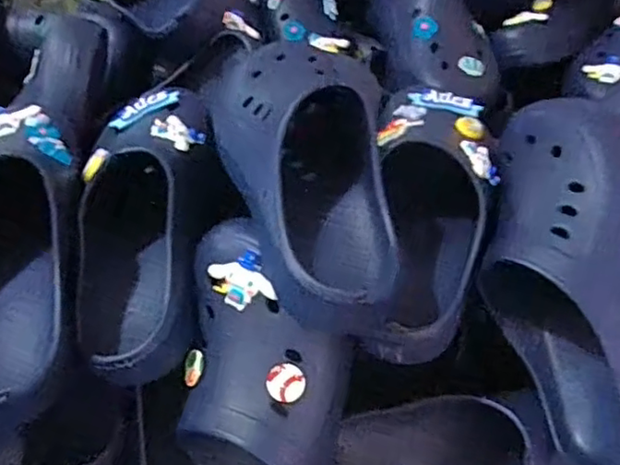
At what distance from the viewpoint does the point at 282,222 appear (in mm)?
407

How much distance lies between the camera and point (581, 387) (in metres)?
0.473

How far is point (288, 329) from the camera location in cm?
44.9

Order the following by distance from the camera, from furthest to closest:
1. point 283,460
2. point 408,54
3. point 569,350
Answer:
point 408,54 → point 569,350 → point 283,460

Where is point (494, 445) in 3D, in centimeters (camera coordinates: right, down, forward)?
(15.5, 17.8, 52.7)

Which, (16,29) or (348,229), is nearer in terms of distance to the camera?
(348,229)

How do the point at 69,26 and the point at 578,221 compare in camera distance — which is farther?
the point at 69,26

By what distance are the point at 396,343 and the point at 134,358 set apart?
18.0cm

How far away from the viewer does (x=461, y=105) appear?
0.568 meters

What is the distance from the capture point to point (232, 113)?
479mm

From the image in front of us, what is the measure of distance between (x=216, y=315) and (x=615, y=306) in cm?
27.8

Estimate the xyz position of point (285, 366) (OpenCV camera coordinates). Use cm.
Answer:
(-1.7, 9.4, 44.0)

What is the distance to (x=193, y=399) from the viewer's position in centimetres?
45.9

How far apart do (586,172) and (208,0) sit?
491 millimetres

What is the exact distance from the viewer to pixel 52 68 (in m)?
0.591

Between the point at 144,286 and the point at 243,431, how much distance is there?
14.0cm

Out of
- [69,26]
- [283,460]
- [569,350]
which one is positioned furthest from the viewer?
[69,26]

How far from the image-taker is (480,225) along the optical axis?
47.4 centimetres

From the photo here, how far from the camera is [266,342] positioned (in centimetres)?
44.8

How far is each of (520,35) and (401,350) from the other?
543 millimetres

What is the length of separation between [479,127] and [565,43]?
364 mm

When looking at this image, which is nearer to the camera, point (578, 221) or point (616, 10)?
point (578, 221)

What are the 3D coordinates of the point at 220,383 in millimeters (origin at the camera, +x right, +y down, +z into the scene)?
(-64, 108, 450)
